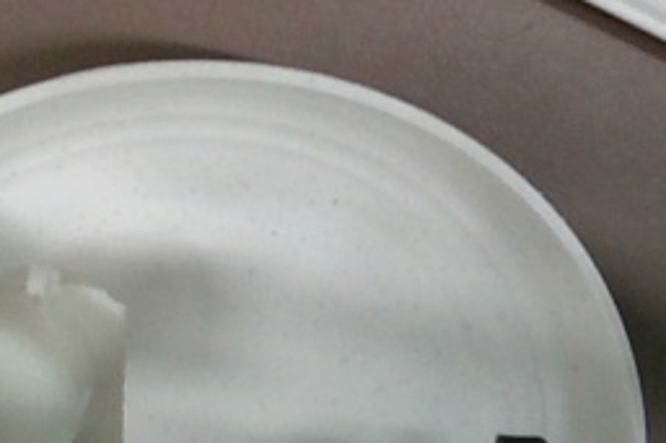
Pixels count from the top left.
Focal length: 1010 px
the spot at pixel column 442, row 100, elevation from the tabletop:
0.0 cm
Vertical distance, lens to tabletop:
19.3 cm
